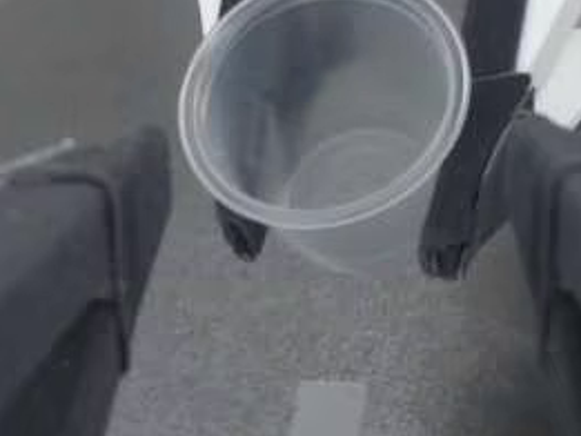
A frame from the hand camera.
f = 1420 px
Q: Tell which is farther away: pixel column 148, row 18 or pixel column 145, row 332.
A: Pixel column 148, row 18.
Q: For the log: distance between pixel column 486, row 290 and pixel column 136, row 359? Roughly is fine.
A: 10 cm.
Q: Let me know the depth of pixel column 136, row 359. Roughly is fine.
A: 41 cm.
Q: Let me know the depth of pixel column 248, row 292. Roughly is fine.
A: 42 cm.
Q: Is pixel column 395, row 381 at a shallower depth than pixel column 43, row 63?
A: Yes.
